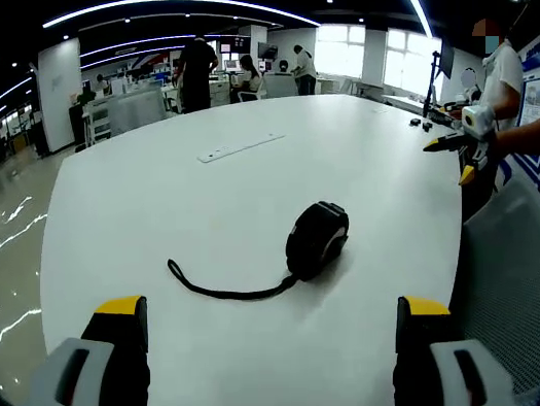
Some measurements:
Prompt: i need the depth for the tape measure at x=317, y=239
(Unit: cm) Return JSON.
Response: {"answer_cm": 22.6}

Prompt: Could you tell me how far apart the spot at x=276, y=256 and the tape measure at x=317, y=239 really are? (Unit: cm) Return JSON.
Response: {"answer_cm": 8.3}

Prompt: If I'm looking through this camera, how far away is the spot at x=146, y=77? (Unit: cm) Return JSON.
Response: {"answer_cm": 445.4}

Prompt: Straight-line distance, the spot at x=304, y=378 to the spot at x=146, y=77? (Unit: cm) Return JSON.
Response: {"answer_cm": 651.5}

Prompt: distance from the spot at x=322, y=121 to the spot at x=373, y=341? (Unit: cm) Return JSON.
Response: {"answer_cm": 88.1}

Prompt: Find the depth of the spot at x=347, y=191. (Unit: cm) Return JSON.
Response: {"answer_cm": 42.6}

Prompt: Which sits closer to the camera, the spot at x=322, y=121 or the spot at x=276, y=256, in this frame? Return JSON.
Response: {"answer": "spot at x=276, y=256"}

Prompt: please estimate depth for the spot at x=176, y=249
(Unit: cm) Return JSON.
Response: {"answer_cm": 29.0}

